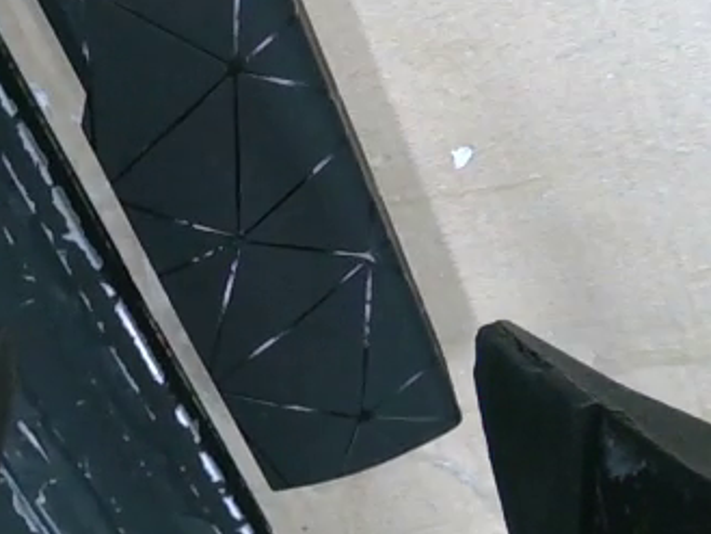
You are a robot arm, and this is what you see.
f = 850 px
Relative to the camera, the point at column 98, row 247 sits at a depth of 232mm.
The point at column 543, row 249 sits 237mm from the camera.
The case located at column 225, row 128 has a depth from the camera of 183mm.
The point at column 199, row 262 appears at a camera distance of 194mm.
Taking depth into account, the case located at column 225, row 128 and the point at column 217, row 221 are 22mm apart.
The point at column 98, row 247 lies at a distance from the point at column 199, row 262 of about 52mm.
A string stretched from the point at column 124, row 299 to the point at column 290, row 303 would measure 64mm.
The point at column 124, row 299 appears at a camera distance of 238mm.
